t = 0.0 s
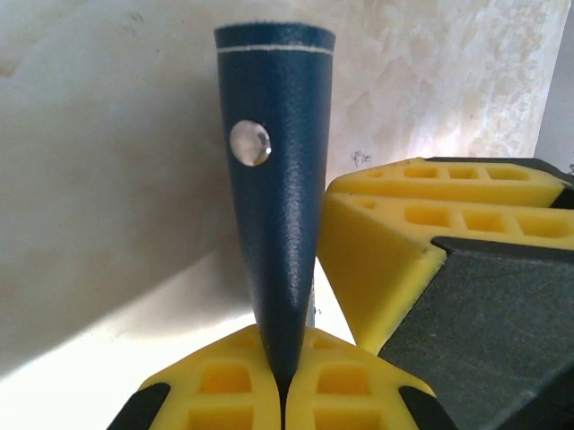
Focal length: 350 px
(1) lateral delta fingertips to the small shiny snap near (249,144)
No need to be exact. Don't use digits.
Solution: Left by five millimetres.
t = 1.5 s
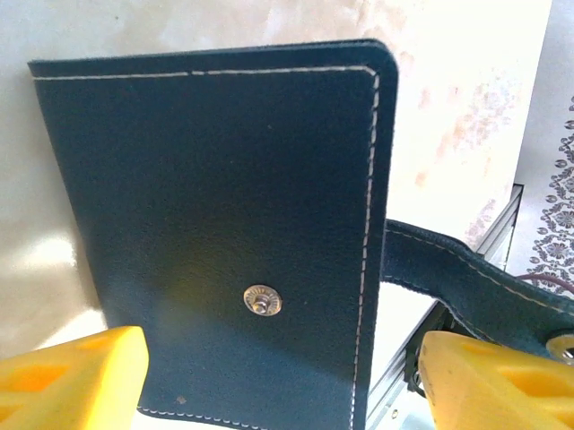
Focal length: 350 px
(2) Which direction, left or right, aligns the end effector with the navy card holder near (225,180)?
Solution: Left.
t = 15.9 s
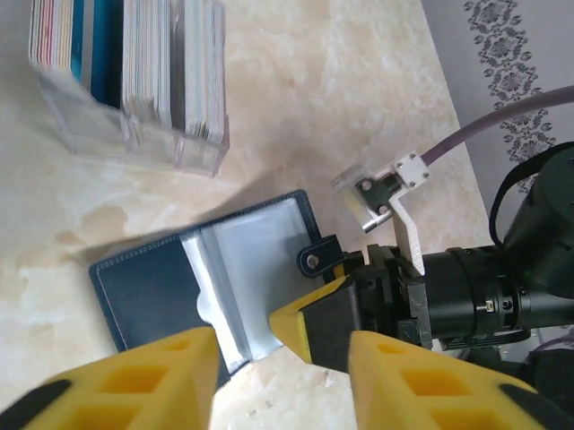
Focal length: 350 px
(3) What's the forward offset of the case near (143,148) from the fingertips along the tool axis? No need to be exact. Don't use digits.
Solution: One hundred thirty-four millimetres.
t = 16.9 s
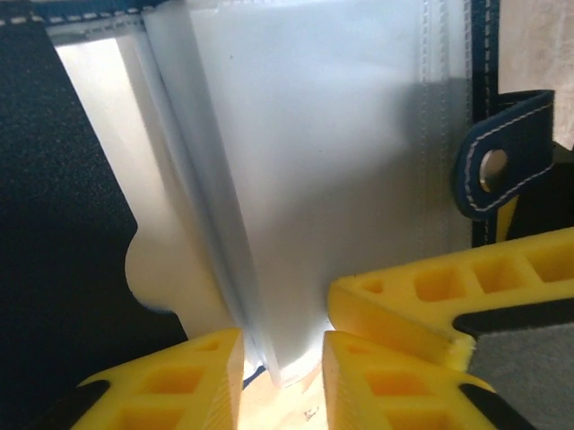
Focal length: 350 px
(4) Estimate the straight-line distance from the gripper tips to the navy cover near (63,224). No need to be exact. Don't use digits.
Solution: Sixty millimetres.
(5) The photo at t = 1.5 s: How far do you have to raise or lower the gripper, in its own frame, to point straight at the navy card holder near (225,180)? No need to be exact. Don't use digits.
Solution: Up by forty-six millimetres.
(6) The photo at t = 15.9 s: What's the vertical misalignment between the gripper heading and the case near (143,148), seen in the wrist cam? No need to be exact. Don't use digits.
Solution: Up by eighteen millimetres.
